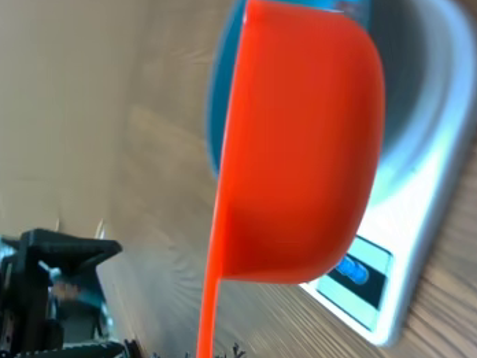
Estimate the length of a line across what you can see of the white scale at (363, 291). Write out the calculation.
True span ≈ 20.8 cm
Edge pixels: (348, 324), (458, 4)
Span in pixels = sqrt((458 - 348)^2 + (324 - 4)^2) = 338 px
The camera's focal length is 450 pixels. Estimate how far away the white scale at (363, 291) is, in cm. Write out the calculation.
Distance from the camera = focal length * true span / span in pixels = 450 * 20.8 / 338 = 27.7 cm
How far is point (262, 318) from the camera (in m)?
0.431
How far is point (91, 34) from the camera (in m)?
0.954
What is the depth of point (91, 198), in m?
1.094
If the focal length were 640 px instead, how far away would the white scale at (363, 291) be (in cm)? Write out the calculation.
Distance from the camera = focal length * true span / span in pixels = 640 * 20.8 / 338 = 39.4 cm
